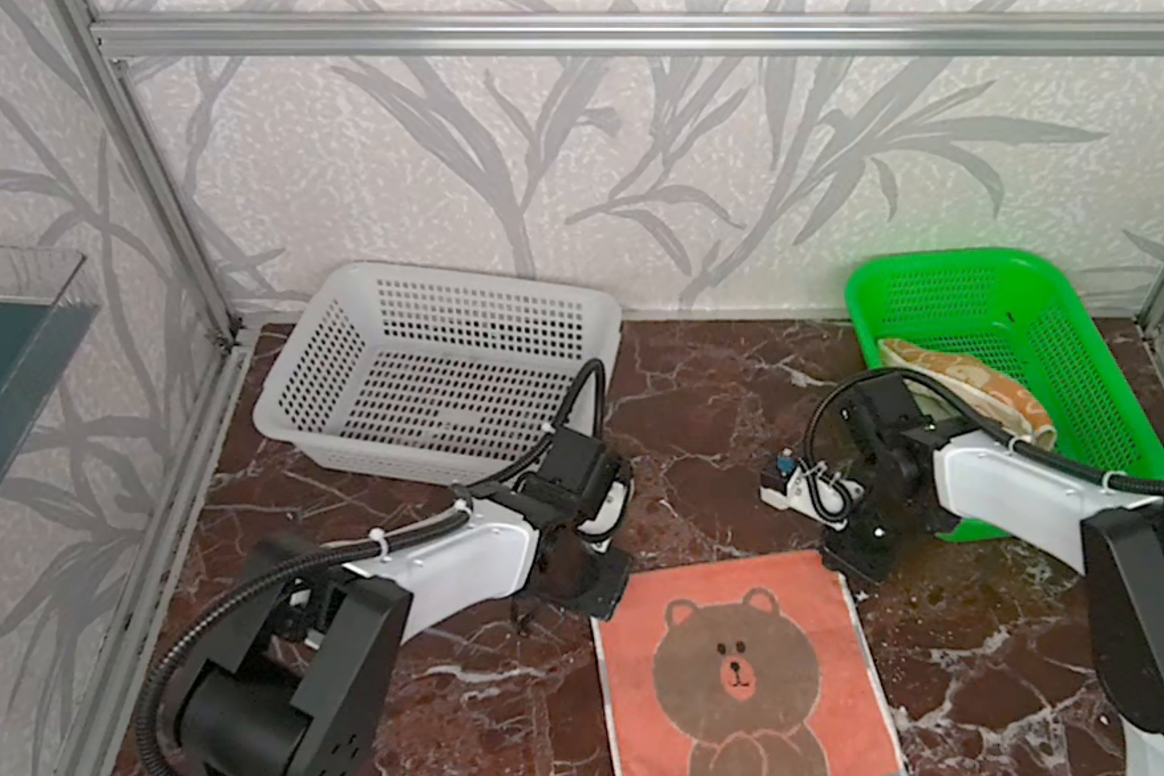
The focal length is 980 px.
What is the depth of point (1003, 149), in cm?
110.6
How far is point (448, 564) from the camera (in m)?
0.604
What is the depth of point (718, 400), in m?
1.162
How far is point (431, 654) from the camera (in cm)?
95.1
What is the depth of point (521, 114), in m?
1.066
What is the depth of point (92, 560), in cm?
100.7
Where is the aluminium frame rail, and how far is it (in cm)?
(113, 33), 95.9 cm
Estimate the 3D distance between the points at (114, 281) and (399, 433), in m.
0.340
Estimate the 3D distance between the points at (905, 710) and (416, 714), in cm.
45.7
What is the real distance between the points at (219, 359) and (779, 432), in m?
0.723
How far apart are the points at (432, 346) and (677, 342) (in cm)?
30.0
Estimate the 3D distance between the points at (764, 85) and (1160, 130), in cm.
45.1
